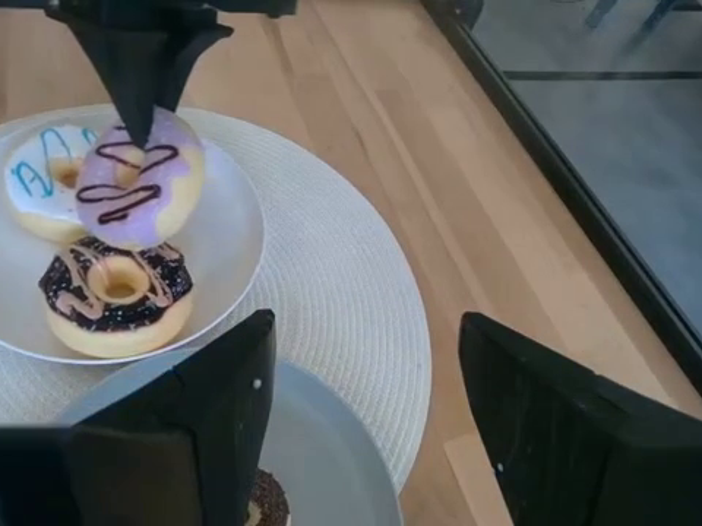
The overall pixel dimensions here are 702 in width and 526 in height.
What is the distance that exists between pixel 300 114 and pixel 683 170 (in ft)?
9.079

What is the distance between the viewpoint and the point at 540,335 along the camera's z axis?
395 millimetres

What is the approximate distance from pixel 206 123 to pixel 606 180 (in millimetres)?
2310

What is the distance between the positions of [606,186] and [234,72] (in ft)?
7.308

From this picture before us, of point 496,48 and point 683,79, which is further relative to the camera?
point 683,79

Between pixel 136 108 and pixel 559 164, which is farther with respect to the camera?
pixel 559 164

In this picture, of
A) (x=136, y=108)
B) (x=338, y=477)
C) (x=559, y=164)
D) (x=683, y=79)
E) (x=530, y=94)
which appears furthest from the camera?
(x=683, y=79)

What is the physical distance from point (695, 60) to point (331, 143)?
3775 millimetres

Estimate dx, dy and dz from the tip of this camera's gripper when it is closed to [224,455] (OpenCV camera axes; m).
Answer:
(-0.023, 0.010, -0.041)

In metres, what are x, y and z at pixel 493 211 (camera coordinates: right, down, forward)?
(0.135, -0.049, 0.457)

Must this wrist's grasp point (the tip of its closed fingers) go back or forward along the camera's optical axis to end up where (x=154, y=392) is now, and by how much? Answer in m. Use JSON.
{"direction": "back", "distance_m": 0.044}

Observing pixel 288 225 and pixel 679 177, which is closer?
pixel 288 225

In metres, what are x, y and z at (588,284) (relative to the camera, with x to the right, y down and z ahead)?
(0.217, 0.019, 0.445)

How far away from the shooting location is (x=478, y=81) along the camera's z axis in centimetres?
57.5

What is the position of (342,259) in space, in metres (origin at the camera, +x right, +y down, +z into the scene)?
(-0.007, -0.003, 0.367)

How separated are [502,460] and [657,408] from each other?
30 millimetres

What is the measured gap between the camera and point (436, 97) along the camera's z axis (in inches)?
20.98

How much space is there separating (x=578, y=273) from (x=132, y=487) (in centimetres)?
46.6

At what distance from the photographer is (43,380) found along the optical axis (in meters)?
0.256

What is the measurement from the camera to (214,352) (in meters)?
0.080

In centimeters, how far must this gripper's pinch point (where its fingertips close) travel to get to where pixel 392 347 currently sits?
23.5

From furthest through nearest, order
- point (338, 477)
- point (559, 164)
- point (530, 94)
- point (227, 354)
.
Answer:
point (530, 94), point (559, 164), point (338, 477), point (227, 354)

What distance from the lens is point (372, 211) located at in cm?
40.4

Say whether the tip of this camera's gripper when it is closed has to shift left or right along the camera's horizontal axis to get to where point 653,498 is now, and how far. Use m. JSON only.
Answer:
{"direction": "right", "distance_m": 0.029}

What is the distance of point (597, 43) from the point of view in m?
2.994

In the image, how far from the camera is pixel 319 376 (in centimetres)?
31.1

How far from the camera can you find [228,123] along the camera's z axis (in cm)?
41.0
